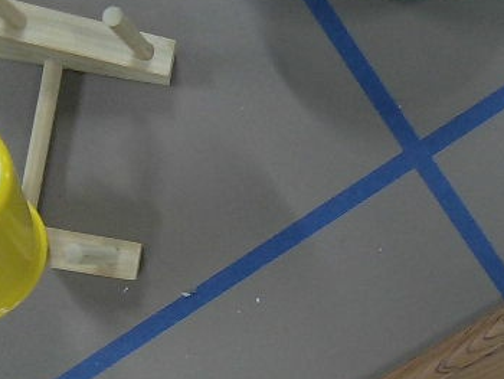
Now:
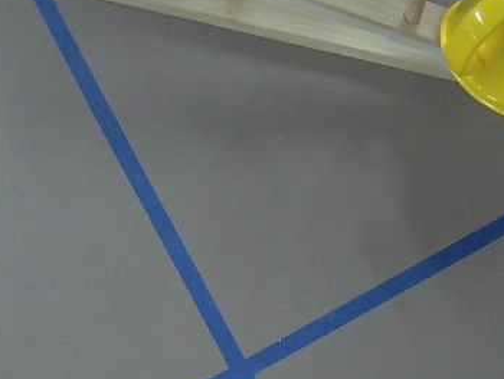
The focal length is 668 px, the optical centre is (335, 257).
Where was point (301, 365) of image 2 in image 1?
out of view
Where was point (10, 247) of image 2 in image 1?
out of view
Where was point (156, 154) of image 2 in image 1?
out of view
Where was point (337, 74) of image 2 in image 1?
out of view
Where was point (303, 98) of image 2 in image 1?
out of view
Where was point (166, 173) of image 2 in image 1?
out of view
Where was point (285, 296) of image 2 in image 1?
out of view
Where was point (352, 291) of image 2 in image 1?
out of view
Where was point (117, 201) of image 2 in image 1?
out of view
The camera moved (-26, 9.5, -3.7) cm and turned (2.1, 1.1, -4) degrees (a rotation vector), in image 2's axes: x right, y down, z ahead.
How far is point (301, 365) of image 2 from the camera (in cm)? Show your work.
In image 1: out of view, so can't triangulate
Depth by eye ≈ 36.7 cm
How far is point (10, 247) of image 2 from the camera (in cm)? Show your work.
In image 1: out of view, so can't triangulate
Depth by eye ≈ 37.5 cm
